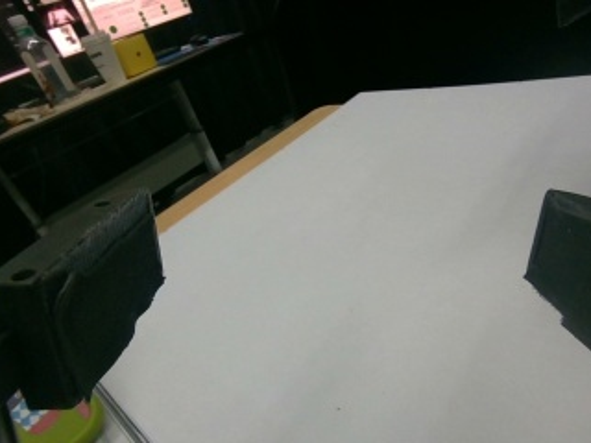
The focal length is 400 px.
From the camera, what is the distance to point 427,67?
1.06 m

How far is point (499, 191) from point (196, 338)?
268 millimetres

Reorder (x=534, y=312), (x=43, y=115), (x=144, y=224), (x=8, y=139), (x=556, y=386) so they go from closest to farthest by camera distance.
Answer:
(x=144, y=224)
(x=556, y=386)
(x=534, y=312)
(x=8, y=139)
(x=43, y=115)

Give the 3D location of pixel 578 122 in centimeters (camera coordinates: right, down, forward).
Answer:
(27.6, -9.6, 37.3)

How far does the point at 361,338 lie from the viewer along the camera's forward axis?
0.25m

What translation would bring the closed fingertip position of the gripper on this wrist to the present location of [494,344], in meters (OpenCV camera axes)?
(0.093, 0.065, 0.102)

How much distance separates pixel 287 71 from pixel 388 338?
1378 mm

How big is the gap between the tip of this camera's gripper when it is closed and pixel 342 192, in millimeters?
299

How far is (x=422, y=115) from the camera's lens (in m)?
0.51

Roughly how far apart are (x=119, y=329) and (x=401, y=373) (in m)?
0.18

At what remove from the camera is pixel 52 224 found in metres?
1.56

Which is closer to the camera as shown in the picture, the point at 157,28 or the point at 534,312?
the point at 534,312

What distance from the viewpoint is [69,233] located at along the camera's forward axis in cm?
7.4

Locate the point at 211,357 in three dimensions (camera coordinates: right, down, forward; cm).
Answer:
(-5.7, 9.2, 27.5)

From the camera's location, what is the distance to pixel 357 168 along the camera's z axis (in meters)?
0.44

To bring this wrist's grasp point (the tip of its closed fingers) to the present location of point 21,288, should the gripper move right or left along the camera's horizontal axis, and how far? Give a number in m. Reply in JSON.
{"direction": "left", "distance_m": 0.055}

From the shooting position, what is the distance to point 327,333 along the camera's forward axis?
259mm

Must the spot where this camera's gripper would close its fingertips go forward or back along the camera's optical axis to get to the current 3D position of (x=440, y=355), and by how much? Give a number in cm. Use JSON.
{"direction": "forward", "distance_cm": 10.7}

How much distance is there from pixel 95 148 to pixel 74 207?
30.3cm

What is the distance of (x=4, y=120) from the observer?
1.11m

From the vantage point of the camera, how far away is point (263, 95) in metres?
2.56

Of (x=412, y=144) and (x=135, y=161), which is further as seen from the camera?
(x=135, y=161)

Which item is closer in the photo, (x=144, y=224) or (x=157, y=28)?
(x=144, y=224)

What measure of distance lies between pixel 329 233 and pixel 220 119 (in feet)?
7.24

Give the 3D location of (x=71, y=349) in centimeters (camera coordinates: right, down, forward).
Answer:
(-3.6, 2.1, 6.6)

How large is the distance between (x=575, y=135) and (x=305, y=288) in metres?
0.29

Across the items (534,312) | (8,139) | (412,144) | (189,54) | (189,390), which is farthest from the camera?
(189,54)
